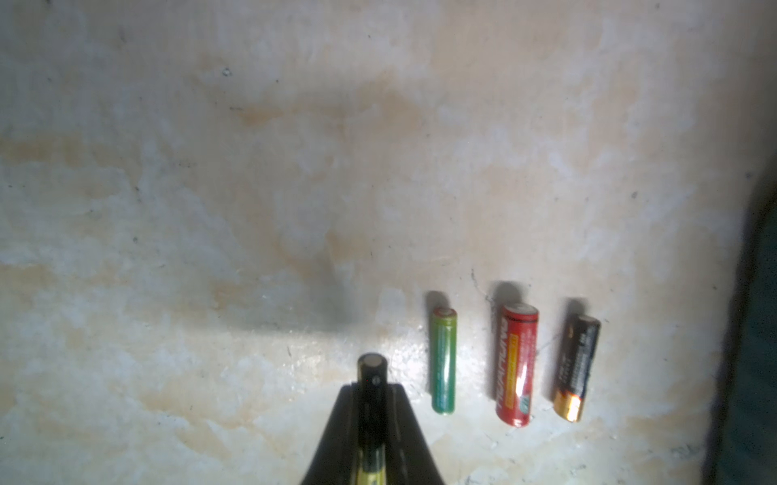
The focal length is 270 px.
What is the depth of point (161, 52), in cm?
10.5
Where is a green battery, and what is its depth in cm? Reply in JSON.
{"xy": [443, 315], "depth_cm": 11.2}
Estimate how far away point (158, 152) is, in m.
0.111
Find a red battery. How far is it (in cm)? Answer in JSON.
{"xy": [516, 349], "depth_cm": 10.9}
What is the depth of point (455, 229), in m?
0.114
